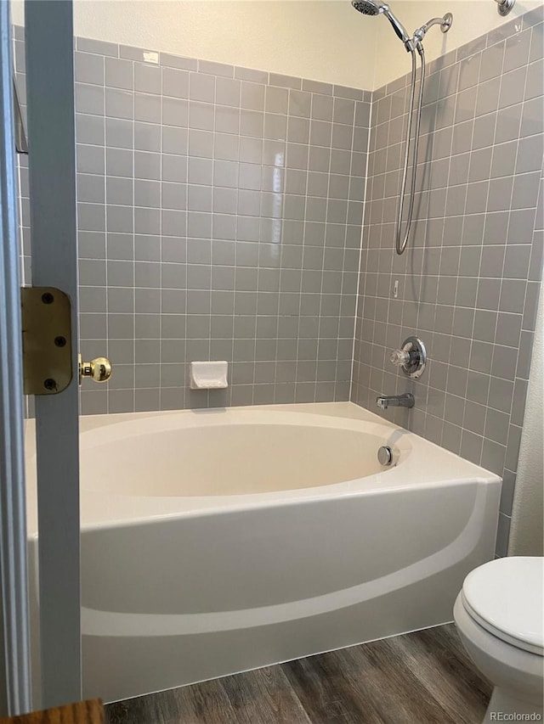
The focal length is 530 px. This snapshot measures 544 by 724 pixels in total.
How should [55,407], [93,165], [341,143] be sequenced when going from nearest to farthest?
[55,407] → [93,165] → [341,143]

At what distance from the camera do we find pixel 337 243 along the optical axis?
8.42 ft

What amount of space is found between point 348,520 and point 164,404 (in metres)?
1.08

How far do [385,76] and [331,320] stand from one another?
1132mm

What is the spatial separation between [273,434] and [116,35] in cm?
173

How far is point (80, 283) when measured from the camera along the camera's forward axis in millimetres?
2178

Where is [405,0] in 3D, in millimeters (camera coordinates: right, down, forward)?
(558, -1519, 2234)

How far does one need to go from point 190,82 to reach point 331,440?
162 centimetres

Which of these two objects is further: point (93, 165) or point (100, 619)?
point (93, 165)

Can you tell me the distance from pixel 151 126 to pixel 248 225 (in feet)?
1.84

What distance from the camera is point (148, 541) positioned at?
1.41 metres

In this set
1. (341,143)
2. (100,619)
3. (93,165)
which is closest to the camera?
(100,619)

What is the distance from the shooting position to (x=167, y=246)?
7.45 feet

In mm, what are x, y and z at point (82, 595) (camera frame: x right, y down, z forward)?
(-486, 600, 1367)

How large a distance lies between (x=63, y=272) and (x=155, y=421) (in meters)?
1.75

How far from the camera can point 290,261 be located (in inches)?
98.1

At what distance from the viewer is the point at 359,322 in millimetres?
2648

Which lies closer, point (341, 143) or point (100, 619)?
point (100, 619)

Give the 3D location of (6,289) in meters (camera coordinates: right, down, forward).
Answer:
(-0.25, -0.07, 0.50)

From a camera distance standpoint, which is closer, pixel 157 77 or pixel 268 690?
pixel 268 690

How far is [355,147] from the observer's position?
8.26 ft

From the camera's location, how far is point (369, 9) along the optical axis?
5.94 ft

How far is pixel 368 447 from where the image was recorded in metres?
2.27
